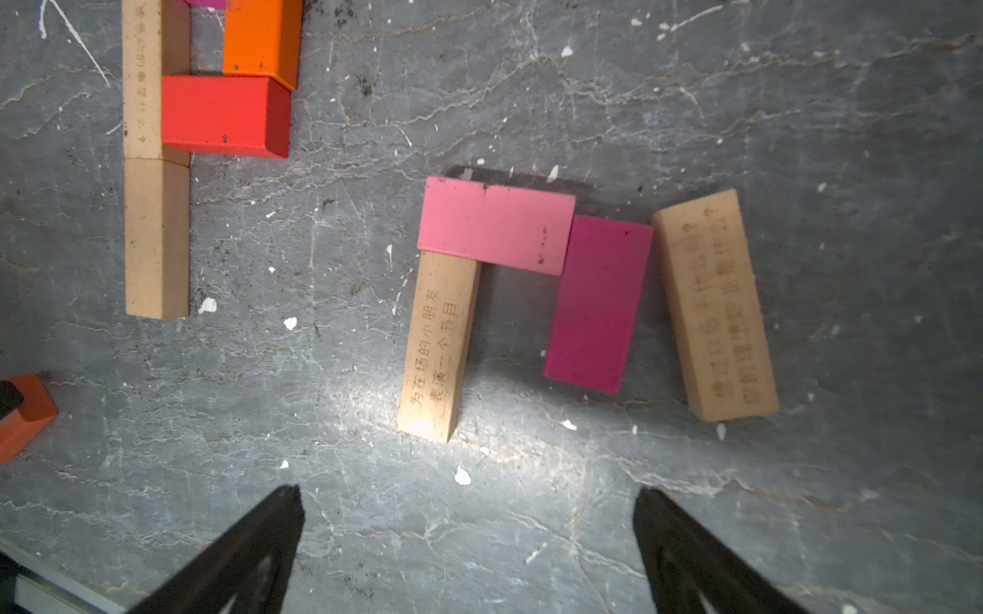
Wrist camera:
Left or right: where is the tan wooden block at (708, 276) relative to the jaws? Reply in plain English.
To reach the tan wooden block at (708, 276), the hand has to go right.

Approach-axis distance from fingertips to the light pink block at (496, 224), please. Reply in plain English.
Moving straight along its axis, the tool tip reaches the level of the light pink block at (496, 224) after 7.3 cm.

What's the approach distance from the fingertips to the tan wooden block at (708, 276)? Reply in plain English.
In the gripper's forward direction, the gap from the tips to the tan wooden block at (708, 276) measures 5.3 cm.

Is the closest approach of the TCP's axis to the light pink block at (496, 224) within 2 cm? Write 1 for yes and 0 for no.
0

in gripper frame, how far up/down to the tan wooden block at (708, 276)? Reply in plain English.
In the gripper's own frame, the vertical correction needed to align with the tan wooden block at (708, 276) is 4.2 cm up.

